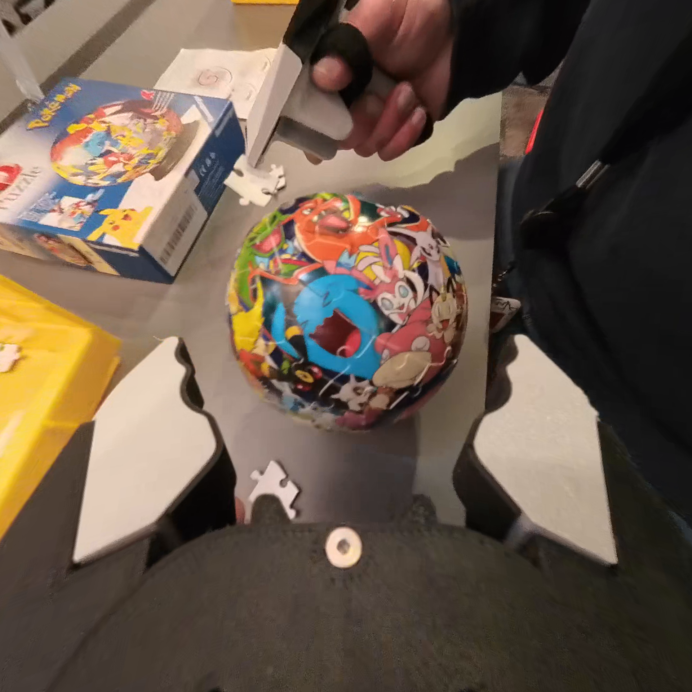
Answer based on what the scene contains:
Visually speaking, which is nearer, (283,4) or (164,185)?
(164,185)

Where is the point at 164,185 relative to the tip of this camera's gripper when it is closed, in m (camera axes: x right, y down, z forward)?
(-0.155, -0.126, 0.104)

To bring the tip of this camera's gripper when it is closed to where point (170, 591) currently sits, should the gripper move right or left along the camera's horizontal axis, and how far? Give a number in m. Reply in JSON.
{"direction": "left", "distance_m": 0.027}

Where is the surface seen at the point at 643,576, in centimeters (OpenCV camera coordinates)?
(5.0, 3.9, 4.9)

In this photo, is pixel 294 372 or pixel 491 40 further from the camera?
pixel 491 40

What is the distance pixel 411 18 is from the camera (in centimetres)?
18.8

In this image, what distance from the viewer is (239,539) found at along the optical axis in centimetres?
5.0

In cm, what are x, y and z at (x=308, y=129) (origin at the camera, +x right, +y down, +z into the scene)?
(-2.8, -15.8, 21.2)

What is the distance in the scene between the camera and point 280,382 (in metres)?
0.118

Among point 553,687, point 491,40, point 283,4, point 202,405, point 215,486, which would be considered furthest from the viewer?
point 283,4

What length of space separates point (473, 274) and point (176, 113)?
0.324 m

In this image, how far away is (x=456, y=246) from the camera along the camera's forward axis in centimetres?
26.6

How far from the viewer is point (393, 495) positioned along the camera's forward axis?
192 millimetres

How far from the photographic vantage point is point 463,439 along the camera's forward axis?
0.203 meters

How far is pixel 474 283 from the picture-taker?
0.251 m

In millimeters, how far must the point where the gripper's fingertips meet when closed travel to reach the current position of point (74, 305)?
275

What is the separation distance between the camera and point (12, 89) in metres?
0.407

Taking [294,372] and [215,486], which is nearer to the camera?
[215,486]

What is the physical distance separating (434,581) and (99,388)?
0.814 feet

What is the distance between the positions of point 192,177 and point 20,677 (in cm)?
31.1

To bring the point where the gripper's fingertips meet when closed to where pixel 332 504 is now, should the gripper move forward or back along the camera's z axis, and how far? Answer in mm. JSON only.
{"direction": "forward", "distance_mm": 49}

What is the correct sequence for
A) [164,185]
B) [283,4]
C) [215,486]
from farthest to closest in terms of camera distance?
[283,4]
[164,185]
[215,486]

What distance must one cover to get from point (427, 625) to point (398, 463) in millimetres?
166

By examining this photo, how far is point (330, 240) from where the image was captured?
106 mm

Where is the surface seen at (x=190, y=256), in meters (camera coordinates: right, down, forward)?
(-0.149, -0.086, 0.278)

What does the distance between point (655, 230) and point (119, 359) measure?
14.24 inches
